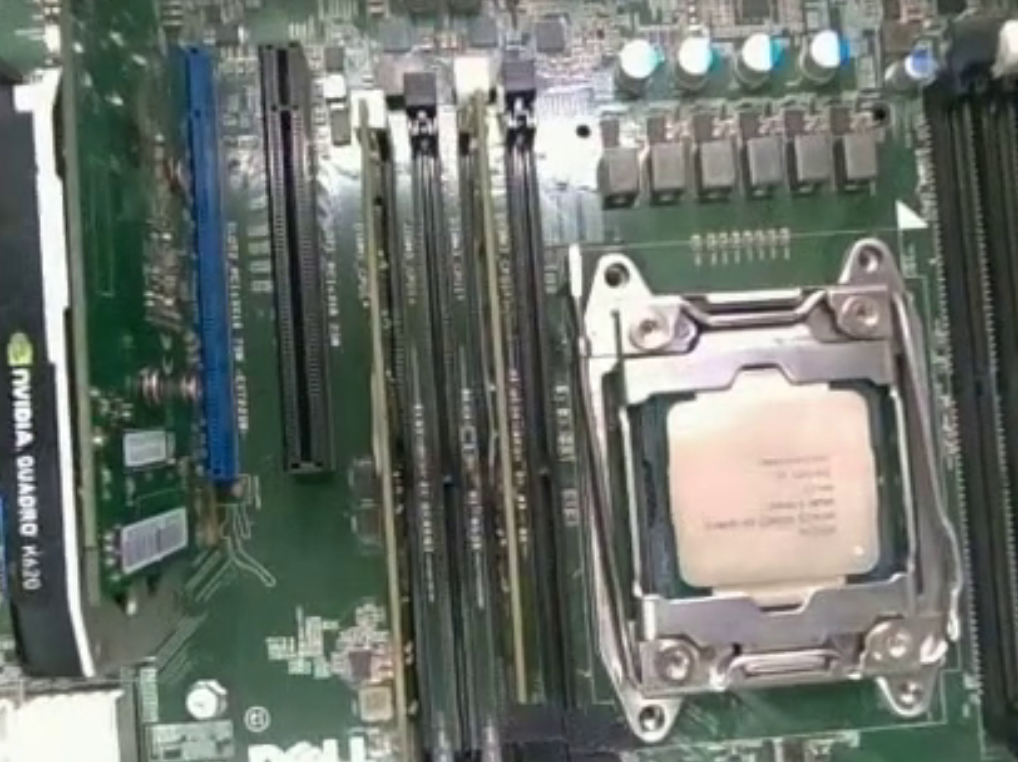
Input: How broad is the processor? Roughly is fine.
Output: ~4 centimetres
Input: Report the depth value at the ram. Roughly is fine.
Output: ~21 centimetres
